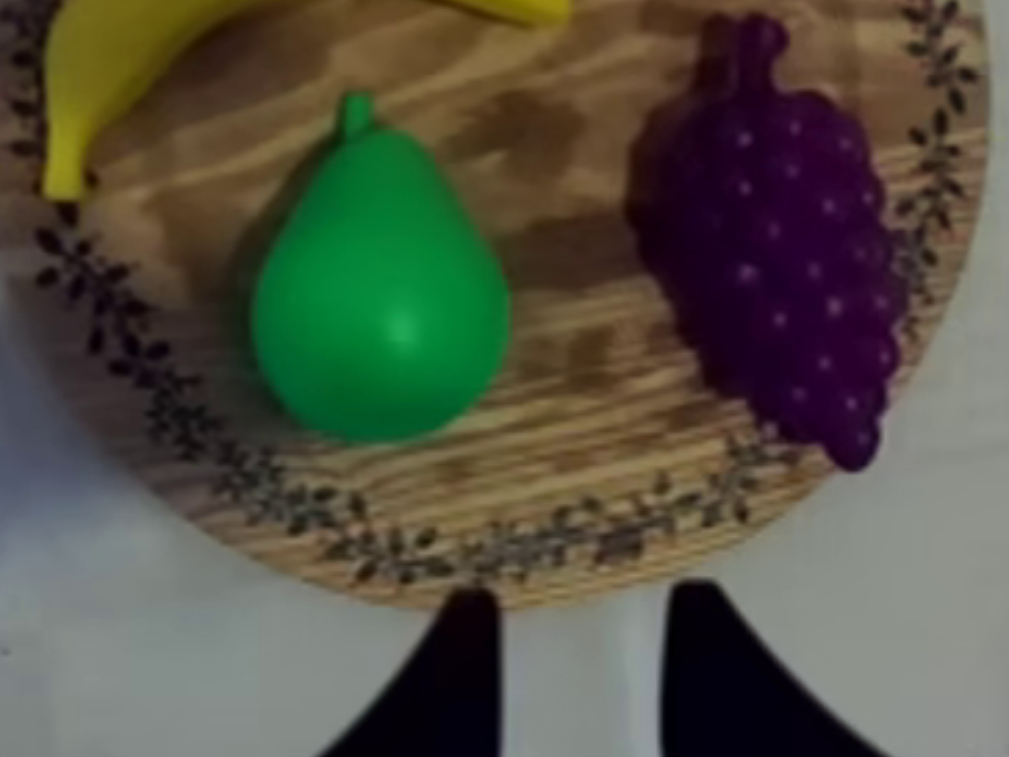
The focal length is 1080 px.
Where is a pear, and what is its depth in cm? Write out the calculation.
Position in the image: (383, 289)
Opposite edges: (324, 432), (446, 184)
Apparent size = √((446 - 324)² + (432 - 184)²) = 276 px
Physical size ≈ 7.5 cm
Distance = focal length × physical size / apparent size = 1080 × 7.5 / 276 = 29.3 cm
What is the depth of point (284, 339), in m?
0.275
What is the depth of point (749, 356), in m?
0.323
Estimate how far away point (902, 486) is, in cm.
38.6
